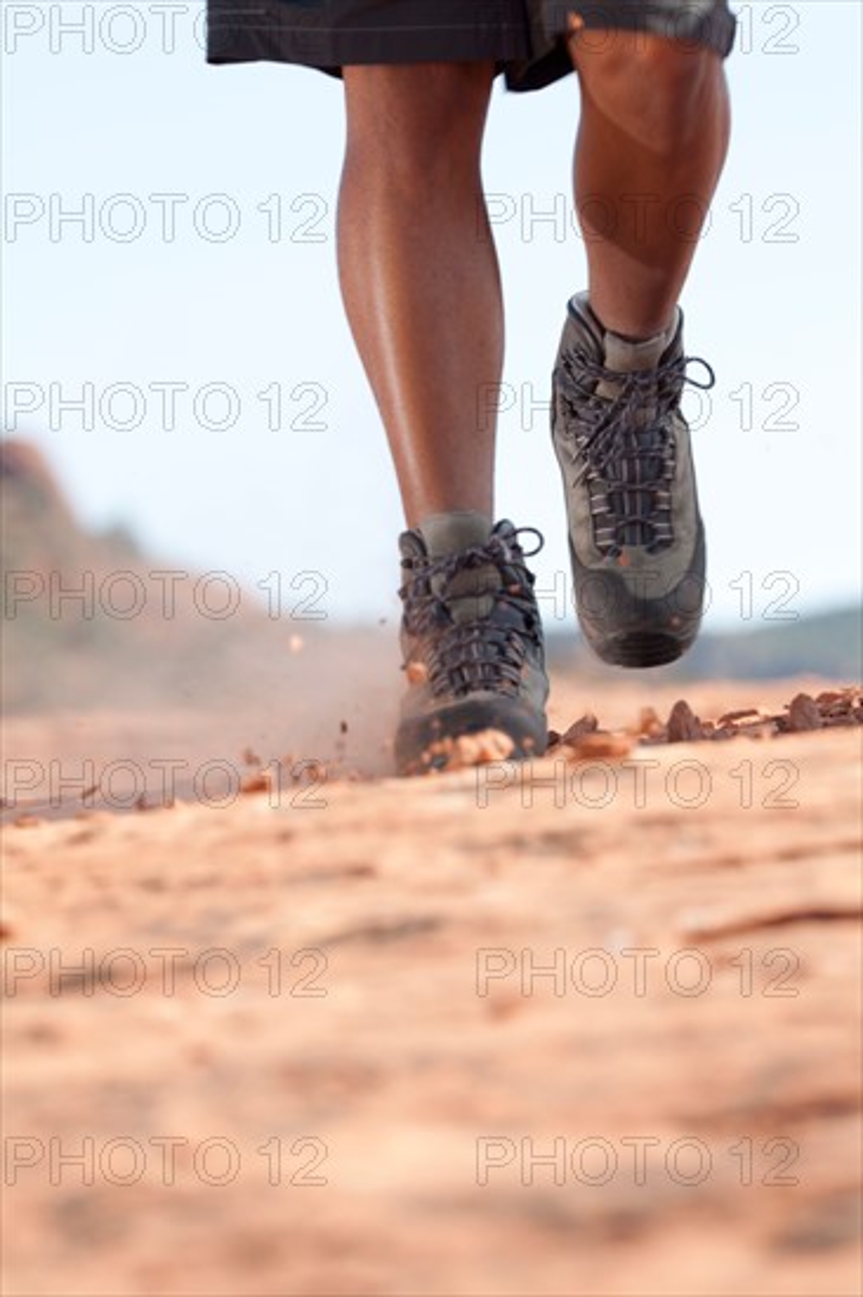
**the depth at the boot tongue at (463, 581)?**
About 2054 millimeters from the camera.

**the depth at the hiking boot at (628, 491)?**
About 2205 millimeters from the camera.

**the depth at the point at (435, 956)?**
About 1494 millimeters from the camera.

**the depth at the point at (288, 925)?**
About 1533 millimeters from the camera.

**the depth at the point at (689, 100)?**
About 2040 millimeters from the camera.

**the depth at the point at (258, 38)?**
About 2174 millimeters from the camera.

